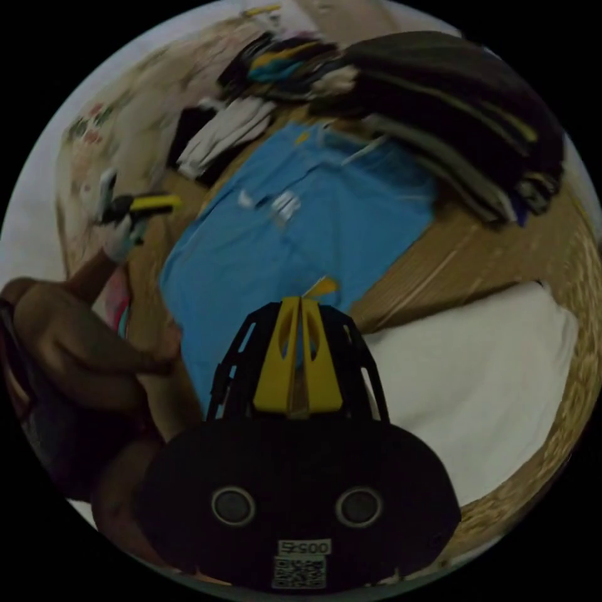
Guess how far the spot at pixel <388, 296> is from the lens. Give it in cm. Its depth is about 27.4 cm.
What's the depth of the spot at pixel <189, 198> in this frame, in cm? Estimated at 60.9 cm.
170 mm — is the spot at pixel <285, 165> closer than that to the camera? No.
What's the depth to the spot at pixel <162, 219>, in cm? 71.2 cm.
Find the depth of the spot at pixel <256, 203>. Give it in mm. Close to 411 mm.
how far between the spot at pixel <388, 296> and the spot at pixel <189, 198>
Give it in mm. About 864 mm, straight-line.
